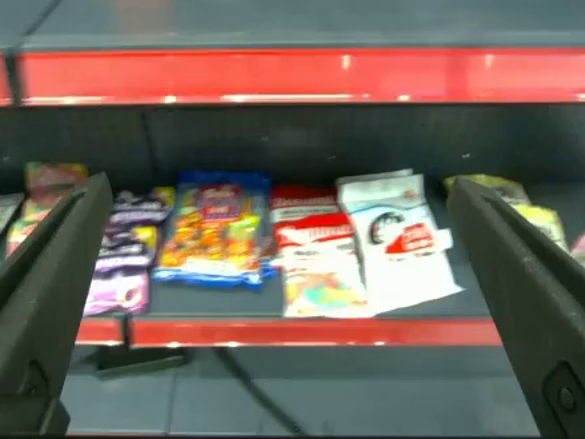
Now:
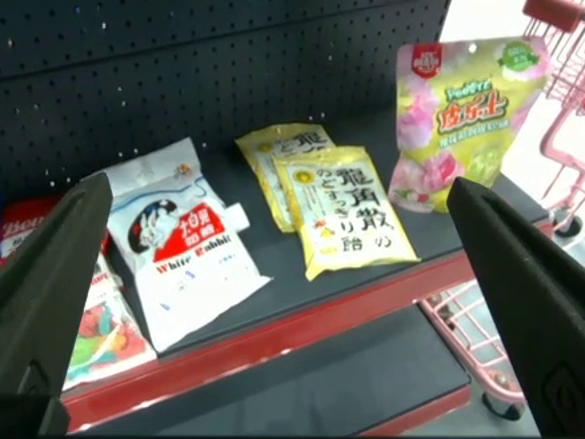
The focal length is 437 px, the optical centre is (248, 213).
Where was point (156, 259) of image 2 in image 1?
[386, 252]
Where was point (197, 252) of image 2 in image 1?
[415, 255]
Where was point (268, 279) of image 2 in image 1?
[461, 289]
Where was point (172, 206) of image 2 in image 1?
[401, 218]
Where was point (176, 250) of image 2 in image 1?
[400, 249]
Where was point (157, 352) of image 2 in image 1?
[374, 314]
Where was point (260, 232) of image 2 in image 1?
[459, 254]
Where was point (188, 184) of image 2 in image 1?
[414, 206]
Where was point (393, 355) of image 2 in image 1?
[520, 391]
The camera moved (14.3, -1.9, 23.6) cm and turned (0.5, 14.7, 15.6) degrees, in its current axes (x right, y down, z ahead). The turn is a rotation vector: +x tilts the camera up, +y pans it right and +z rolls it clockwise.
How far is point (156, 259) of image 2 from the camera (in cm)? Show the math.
In image 1: (386, 252)
Lens distortion: small
Without the rotation = (386, 252) rotated by (-0.5, -14.7, -15.6) degrees = (276, 232)
Parallax in x = 276 − 156 = 120 px
Pixels from centre = 276 − 248 = 28 px
Depth = (focal length × move right − pixels from centre × move ahead) ÷ parallax = (437 × 14.3 − 28 × 23.6) ÷ 120 = (6249.1 − 660.8) ÷ 120 = 5588.3 ÷ 120 = 46.6 cm
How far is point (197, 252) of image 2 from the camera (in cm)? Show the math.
In image 1: (415, 255)
Lens distortion: small
Without the rotation = (415, 255) rotated by (-0.5, -14.7, -15.6) degrees = (302, 227)
Parallax in x = 302 − 197 = 105 px
Pixels from centre = 302 − 248 = 54 px
Depth = (focal length × move right − pixels from centre × move ahead) ÷ parallax = (437 × 14.3 − 54 × 23.6) ÷ 105 = (6249.1 − 1274.4) ÷ 105 = 4974.7 ÷ 105 = 47.4 cm
